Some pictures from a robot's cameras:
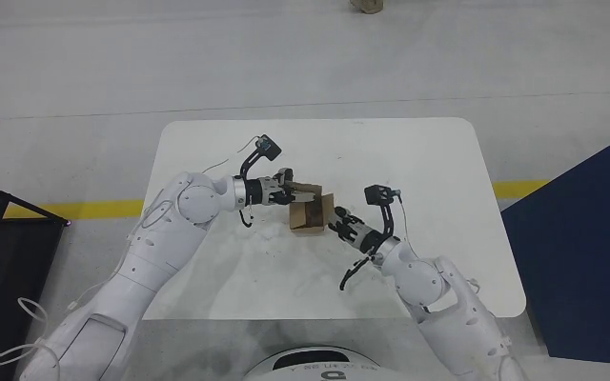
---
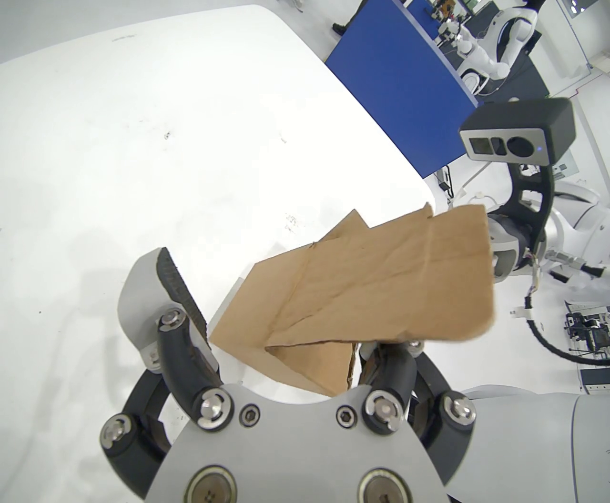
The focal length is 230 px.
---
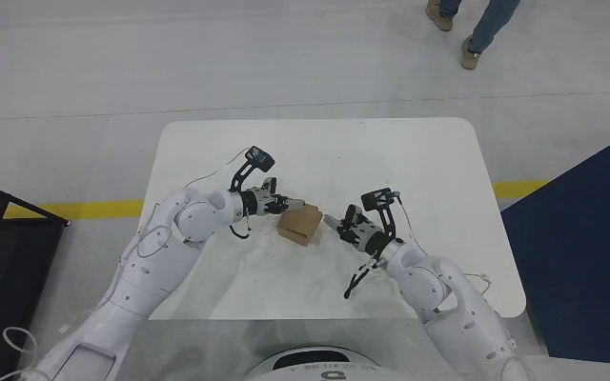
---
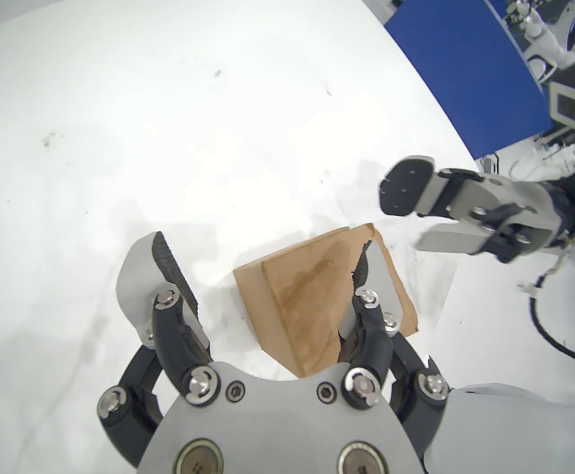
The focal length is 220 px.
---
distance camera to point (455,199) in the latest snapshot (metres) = 0.189
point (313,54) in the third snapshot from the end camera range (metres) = 0.472
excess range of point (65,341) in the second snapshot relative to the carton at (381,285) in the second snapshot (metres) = 0.059
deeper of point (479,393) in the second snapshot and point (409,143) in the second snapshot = point (409,143) in the second snapshot
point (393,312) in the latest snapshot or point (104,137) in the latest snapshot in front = point (393,312) in the latest snapshot
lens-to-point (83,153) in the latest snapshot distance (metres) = 0.165
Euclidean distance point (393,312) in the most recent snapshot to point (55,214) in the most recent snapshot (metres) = 0.228
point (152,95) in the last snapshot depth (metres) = 0.197
